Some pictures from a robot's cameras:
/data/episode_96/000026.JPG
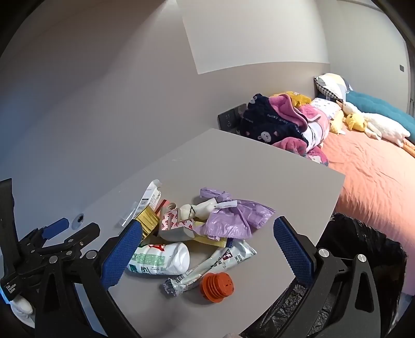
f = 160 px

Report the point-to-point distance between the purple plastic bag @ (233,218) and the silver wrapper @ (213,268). It's about 8.4 centimeters.
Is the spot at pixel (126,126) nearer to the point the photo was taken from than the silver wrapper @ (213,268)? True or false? false
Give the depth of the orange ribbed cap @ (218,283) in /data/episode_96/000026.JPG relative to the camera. The depth is 16.0 centimeters.
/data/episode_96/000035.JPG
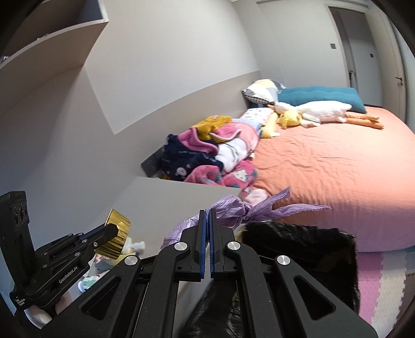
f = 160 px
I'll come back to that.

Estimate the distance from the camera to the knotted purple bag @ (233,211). Estimated at 14.3 centimeters.
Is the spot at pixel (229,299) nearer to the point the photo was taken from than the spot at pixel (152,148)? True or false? true
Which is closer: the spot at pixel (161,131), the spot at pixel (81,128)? Looks like the spot at pixel (81,128).
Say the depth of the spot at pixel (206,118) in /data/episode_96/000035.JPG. Close to 96.6 centimeters.
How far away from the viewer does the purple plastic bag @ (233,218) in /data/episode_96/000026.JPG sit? I'd estimate 24.4 centimeters.
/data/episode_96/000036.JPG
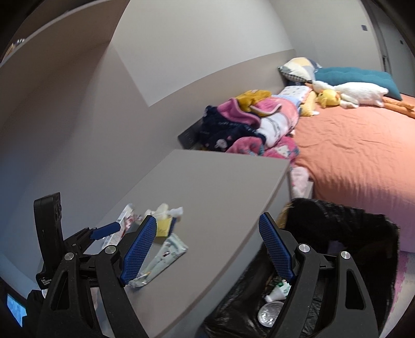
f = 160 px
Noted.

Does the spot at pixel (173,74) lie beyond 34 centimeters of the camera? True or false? true
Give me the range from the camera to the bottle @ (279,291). The camera is 32.2 centimeters from the bottle @ (279,291).
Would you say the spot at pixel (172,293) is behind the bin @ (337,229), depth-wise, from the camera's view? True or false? false
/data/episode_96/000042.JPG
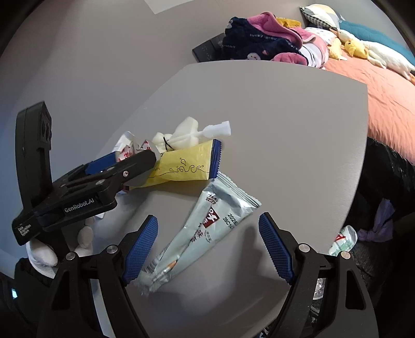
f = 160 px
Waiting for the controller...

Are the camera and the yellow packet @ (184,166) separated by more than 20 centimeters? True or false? false
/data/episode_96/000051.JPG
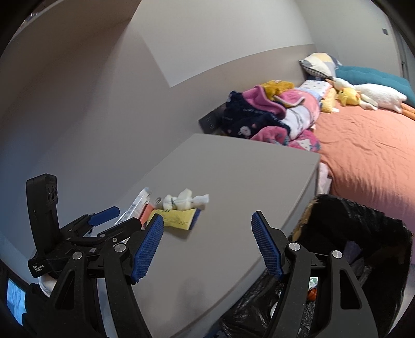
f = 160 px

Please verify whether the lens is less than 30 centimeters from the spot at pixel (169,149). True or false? false
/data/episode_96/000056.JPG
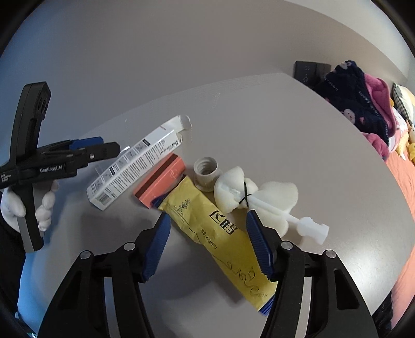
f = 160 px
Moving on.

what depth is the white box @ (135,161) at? 17.6 centimeters, roughly.
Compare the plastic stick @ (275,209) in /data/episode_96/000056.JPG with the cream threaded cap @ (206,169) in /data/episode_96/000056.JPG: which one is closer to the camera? I'd say the plastic stick.
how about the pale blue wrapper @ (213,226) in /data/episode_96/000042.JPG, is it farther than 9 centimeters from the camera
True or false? true
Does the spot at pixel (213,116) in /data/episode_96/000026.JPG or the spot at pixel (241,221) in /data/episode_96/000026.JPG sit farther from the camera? Looks like the spot at pixel (213,116) in /data/episode_96/000026.JPG.
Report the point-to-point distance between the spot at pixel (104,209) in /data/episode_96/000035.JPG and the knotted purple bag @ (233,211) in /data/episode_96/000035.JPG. Just about 61.5 centimeters.
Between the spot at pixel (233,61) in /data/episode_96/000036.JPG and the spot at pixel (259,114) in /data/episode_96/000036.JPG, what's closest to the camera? Pretty sure it's the spot at pixel (259,114) in /data/episode_96/000036.JPG.
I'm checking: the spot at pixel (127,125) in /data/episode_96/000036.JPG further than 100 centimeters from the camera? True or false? false
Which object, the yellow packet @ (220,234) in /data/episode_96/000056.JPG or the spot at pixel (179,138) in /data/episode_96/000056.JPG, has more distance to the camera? The spot at pixel (179,138) in /data/episode_96/000056.JPG is the more distant one.
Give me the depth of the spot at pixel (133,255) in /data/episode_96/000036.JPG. About 7.5 centimeters from the camera.
